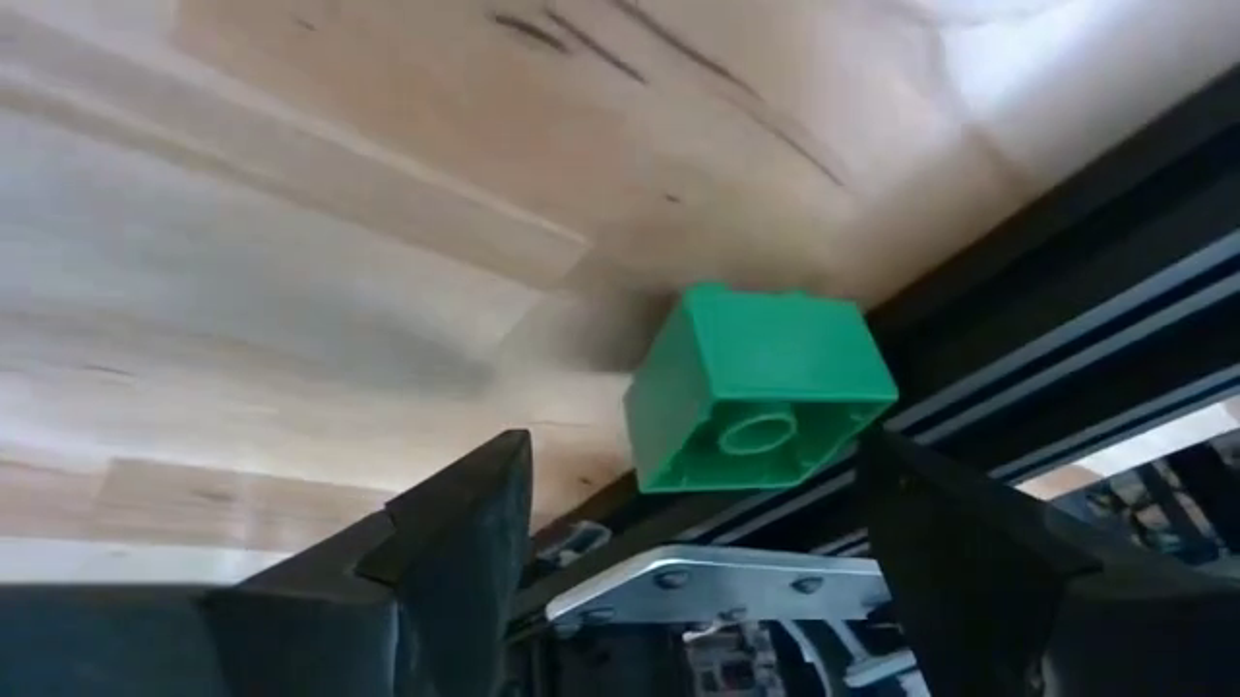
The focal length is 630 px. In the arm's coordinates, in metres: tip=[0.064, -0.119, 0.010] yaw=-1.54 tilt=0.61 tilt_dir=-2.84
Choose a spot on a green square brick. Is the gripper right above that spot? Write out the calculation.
Green square brick: at (762, 388)
Going straight down, the gripper lands at: (688, 458)
Offset right in the picture ≈ 0.010 m
Offset up in the picture ≈ 0.021 m
Picture right, in the arm's axes = (cos(yaw), sin(yaw)) = (cos(-1.54), sin(-1.54)) = (0.031, -1.000)
Picture up, in the arm's axes = (-sin(yaw), cos(yaw)) = (1.000, 0.031)
Move = offset right × picture right + offset up × picture up = 0.010 × (0.031, -1.000) + 0.021 × (1.000, 0.031) = (0.021, -0.009) m
Target = tip + move = (0.064, -0.119) + (0.021, -0.009) = (0.085, -0.128) m
Length of the move = √(0.021² + (-0.009)²) = 0.023 m
Lined up (within 0.02 m)? 0.023 ≥ 0.02, so no
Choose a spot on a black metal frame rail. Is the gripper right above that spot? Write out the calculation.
Black metal frame rail: at (1085, 332)
Going straight down, the gripper lands at: (688, 458)
Offset right in the picture ≈ 0.066 m
Offset up in the picture ≈ 0.019 m
Picture right, in the arm's axes = (cos(yaw), sin(yaw)) = (cos(-1.54), sin(-1.54)) = (0.031, -1.000)
Picture up, in the arm's axes = (-sin(yaw), cos(yaw)) = (1.000, 0.031)
Move = offset right × picture right + offset up × picture up = 0.066 × (0.031, -1.000) + 0.019 × (1.000, 0.031) = (0.021, -0.065) m
Target = tip + move = (0.064, -0.119) + (0.021, -0.065) = (0.085, -0.184) m
Length of the move = √(0.021² + (-0.065)²) = 0.068 m
Lined up (within 0.02 m)? 0.068 ≥ 0.02, so no
